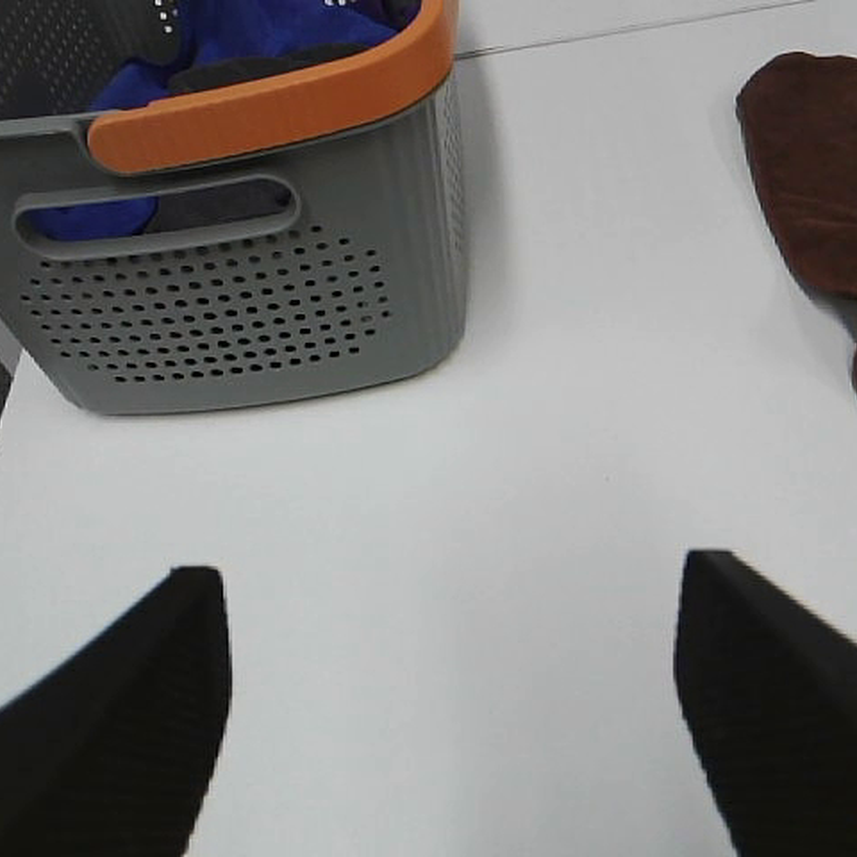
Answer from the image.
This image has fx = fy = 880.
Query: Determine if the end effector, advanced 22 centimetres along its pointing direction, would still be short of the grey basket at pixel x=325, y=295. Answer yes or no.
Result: Yes.
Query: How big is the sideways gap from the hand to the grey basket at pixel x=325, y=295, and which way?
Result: 5.1 centimetres to the left.
